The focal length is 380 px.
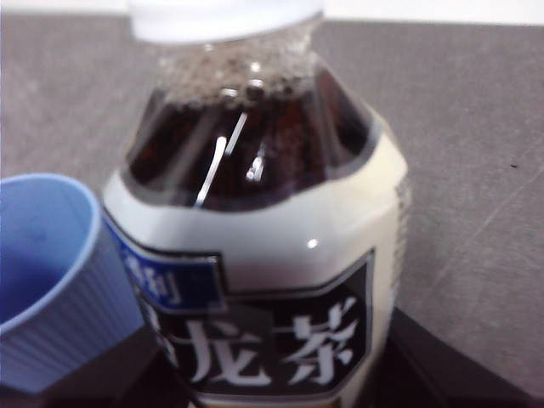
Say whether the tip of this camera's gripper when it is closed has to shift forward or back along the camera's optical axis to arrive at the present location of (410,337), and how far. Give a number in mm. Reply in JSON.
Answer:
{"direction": "back", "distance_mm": 38}

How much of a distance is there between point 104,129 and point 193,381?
0.362m

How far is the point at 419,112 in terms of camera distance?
38.1 cm

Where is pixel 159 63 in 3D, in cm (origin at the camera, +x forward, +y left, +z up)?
(47.3, 14.7, 17.2)

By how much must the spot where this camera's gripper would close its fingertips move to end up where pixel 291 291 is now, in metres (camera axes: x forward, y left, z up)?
(-0.063, -0.001, 0.016)

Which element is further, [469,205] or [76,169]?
[76,169]

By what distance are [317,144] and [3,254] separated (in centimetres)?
18.8

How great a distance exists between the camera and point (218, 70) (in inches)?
2.51

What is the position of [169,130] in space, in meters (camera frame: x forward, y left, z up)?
(0.065, 0.018, 0.012)

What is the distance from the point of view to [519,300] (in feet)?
0.798

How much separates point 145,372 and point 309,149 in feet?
0.178

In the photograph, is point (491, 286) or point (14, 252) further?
point (491, 286)

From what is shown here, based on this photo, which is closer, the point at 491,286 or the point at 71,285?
the point at 71,285

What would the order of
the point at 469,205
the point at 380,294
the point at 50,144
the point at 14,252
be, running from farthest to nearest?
1. the point at 50,144
2. the point at 469,205
3. the point at 14,252
4. the point at 380,294

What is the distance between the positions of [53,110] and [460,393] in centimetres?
45.2

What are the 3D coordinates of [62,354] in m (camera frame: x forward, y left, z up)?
(0.153, 0.086, -0.060)

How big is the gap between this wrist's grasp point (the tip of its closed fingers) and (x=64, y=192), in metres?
0.117

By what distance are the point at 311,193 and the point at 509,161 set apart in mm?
330

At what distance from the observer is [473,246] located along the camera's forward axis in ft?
0.892

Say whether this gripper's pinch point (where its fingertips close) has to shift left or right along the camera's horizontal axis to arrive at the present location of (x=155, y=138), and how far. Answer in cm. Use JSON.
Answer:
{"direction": "left", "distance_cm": 2.2}

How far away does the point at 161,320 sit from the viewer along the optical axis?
0.066 m

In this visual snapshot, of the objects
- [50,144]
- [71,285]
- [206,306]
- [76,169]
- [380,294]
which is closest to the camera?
[206,306]

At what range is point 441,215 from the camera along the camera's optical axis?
0.292 metres

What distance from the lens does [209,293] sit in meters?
0.061

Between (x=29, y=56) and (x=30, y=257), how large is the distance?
41.4cm

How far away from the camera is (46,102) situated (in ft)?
1.363

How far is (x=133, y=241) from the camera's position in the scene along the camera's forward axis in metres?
0.062
